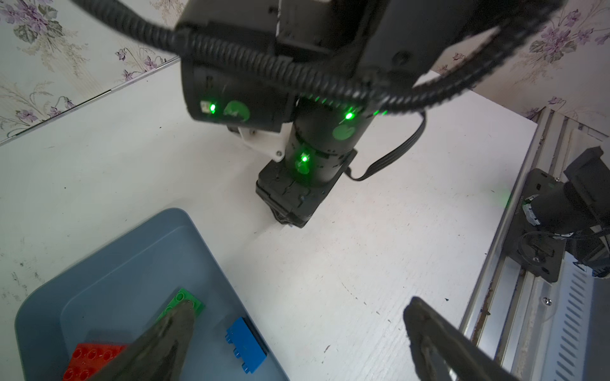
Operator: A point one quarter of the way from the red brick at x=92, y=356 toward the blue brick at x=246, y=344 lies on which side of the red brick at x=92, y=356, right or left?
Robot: right
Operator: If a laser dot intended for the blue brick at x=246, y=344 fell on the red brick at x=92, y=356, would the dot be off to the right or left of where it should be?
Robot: left
